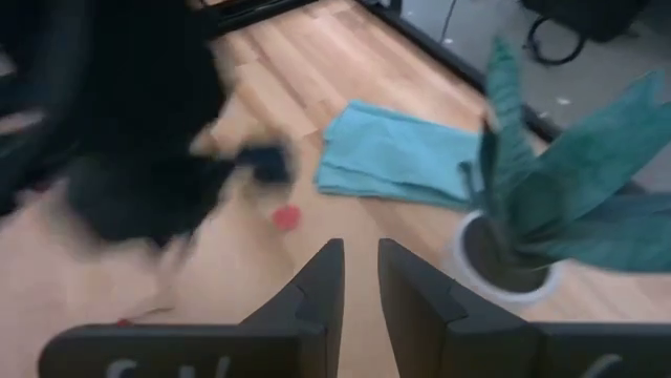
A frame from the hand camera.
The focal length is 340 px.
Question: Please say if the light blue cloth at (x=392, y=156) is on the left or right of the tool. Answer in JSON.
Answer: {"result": "right"}

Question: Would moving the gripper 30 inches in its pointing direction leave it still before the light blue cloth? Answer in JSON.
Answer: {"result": false}

